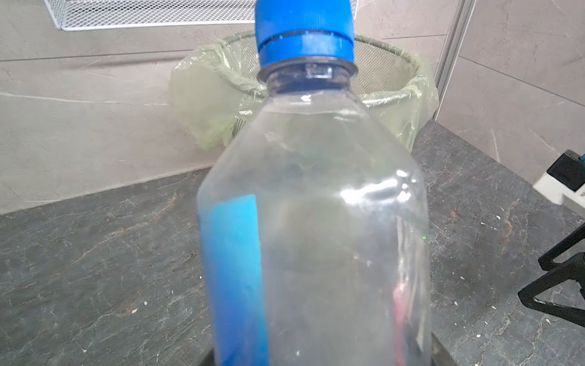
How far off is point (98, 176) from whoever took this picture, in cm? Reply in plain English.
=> Point (98, 176) appears at a camera distance of 59.9 centimeters.
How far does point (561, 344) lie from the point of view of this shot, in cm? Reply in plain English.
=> The camera sees point (561, 344) at a depth of 35.1 centimeters.
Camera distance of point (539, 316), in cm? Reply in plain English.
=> Relative to the camera, point (539, 316) sits at a depth of 38.0 centimeters.
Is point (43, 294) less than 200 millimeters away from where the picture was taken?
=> No
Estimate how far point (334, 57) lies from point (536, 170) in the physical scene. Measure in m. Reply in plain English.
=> The estimated distance from point (334, 57) to point (536, 170) is 0.835 meters.
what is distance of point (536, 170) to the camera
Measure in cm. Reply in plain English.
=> Point (536, 170) lies at roughly 64.2 centimeters from the camera.
